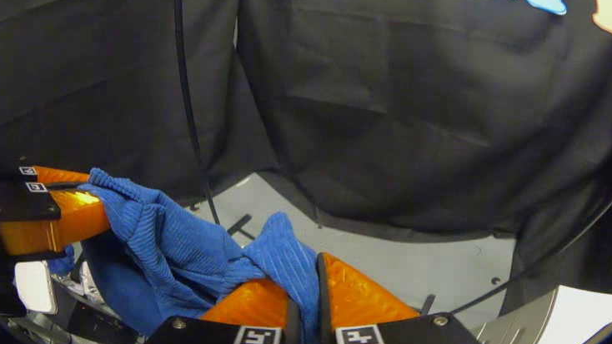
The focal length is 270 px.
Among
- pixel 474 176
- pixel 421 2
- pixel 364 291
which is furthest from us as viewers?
pixel 474 176

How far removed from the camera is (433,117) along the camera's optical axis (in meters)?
0.751

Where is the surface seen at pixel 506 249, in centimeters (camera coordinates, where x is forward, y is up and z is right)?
(89.8, -43.4, 87.7)

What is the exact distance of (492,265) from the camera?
0.870 meters

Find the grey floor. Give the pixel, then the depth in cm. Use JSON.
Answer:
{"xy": [423, 262], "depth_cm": 93.6}

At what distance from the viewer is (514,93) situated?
0.589 m

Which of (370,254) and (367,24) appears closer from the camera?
(367,24)

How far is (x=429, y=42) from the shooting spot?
64.7 cm

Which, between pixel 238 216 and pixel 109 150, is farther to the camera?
pixel 238 216

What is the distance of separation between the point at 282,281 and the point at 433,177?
2.798ft

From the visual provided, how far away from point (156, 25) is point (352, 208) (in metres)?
1.039

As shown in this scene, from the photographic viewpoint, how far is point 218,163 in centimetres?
102.1

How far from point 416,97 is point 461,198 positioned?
17.84 inches

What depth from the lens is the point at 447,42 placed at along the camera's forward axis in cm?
62.0

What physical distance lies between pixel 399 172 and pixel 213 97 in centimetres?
75.1

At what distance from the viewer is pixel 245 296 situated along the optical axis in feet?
0.344

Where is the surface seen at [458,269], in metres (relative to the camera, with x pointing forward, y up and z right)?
(0.895, -0.474, 0.606)

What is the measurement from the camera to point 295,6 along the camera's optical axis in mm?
775
